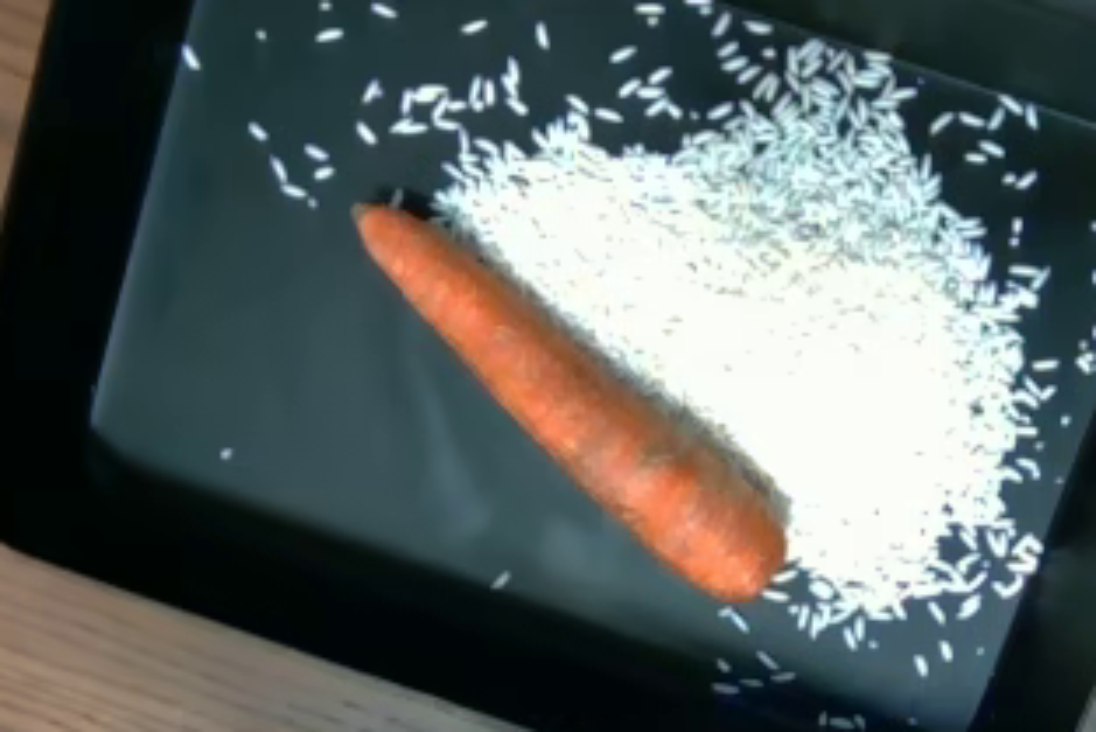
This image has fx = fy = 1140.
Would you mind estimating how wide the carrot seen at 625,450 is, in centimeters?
2.4 centimeters, roughly.
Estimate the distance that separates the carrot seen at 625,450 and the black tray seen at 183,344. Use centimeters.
Straight line: 12.4 centimeters.
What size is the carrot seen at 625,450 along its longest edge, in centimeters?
Somewhere around 13.3 centimeters.
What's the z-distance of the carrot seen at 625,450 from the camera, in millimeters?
That's 267 millimeters.
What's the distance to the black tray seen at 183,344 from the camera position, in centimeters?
It's 29.9 centimeters away.
